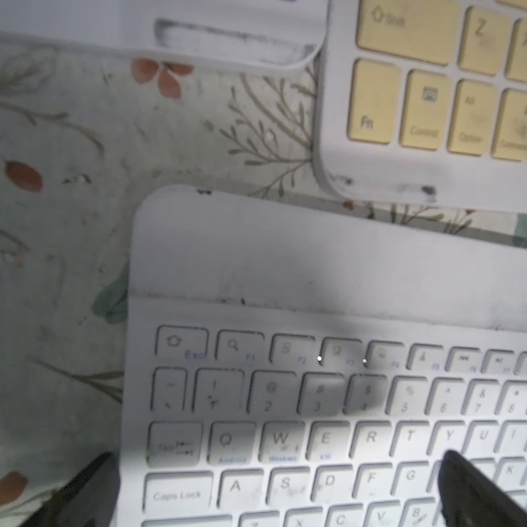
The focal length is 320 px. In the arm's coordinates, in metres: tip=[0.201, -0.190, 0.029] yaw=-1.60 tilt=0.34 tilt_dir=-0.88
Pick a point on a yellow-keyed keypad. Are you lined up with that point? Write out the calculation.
Yellow-keyed keypad: pixel (428, 90)
Where the gripper would land: (269, 445)
Gap right in the image ≈ 0.048 m
Gap up in the image ≈ 0.100 m
Image right, in the arm's axes = (cos(yaw), sin(yaw)) = (cos(-1.60), sin(-1.60)) = (-0.029, -1.000)
Image up, in the arm's axes = (-sin(yaw), cos(yaw)) = (1.000, -0.029)
Move = gap right · image right + gap up · image up = 0.048 · (-0.029, -1.000) + 0.100 · (1.000, -0.029) = (0.099, -0.051) m
Target = tip + move = (0.201, -0.190) + (0.099, -0.051) = (0.300, -0.241) m
Length of the move = √(0.099² + (-0.051)²) = 0.111 m
Lined up (within 0.02 m)? 0.111 ≥ 0.02, so no
